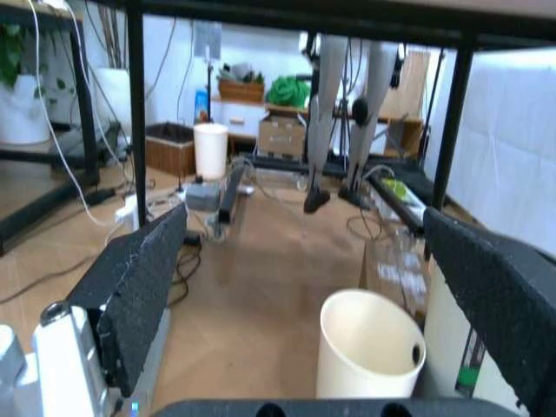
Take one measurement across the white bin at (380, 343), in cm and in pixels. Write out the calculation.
Actual span ≈ 22.9 cm
Edge pixels: (320, 343), (424, 343)
Apparent span = 424 - 320 = 104 px
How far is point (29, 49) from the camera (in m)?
2.123
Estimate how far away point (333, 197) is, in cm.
201.8
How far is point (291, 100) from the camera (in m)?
2.329
